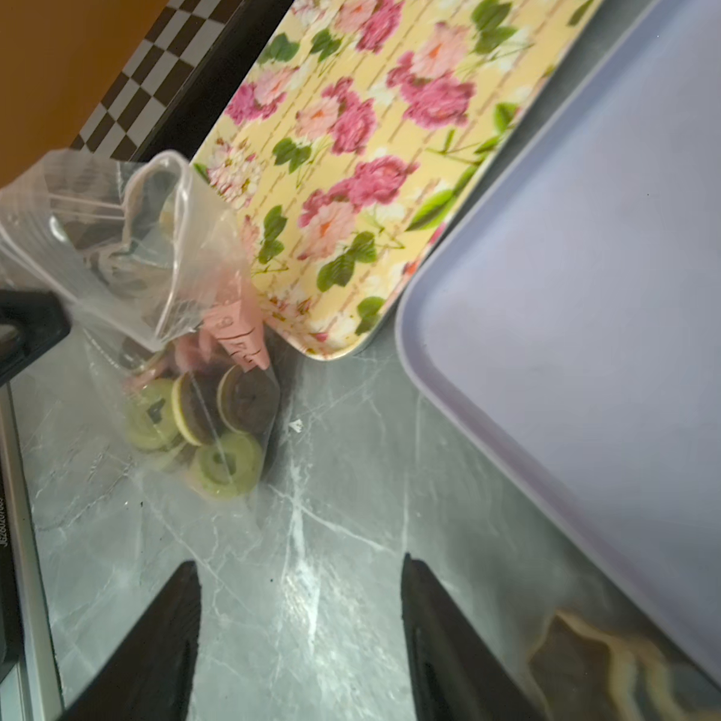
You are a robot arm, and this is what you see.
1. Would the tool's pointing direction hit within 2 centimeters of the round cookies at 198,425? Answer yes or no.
no
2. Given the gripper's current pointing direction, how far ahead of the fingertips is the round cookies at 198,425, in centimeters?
around 7.9 centimeters
